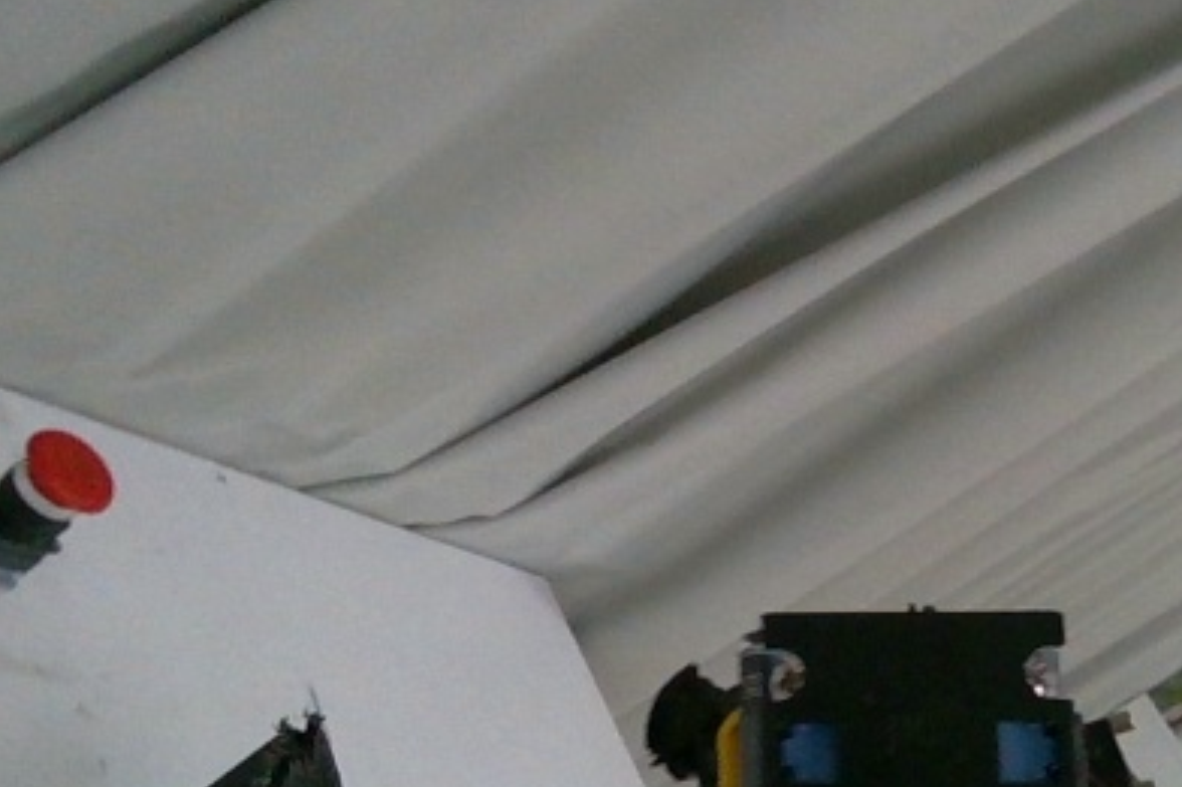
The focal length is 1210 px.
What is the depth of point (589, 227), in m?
0.622
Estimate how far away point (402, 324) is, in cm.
63.2
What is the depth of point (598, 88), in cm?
54.0
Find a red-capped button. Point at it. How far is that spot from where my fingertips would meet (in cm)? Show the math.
Where the fingertips would meet: pixel (814, 740), depth: about 10.2 cm
Red-capped button: pixel (67, 471), depth: about 45.2 cm
Ahead = object depth - fingertip depth = 45.2 - 10.2 = 35.0 cm
Right of the fingertips: about -25.1 cm
Down from the fingertips: about -2.7 cm
Straight-line distance = sqrt(ahead^2 + right^2 + down^2) = sqrt(35.0^2 + (-25.1)^2 + (-2.7)^2) = 43.2 cm
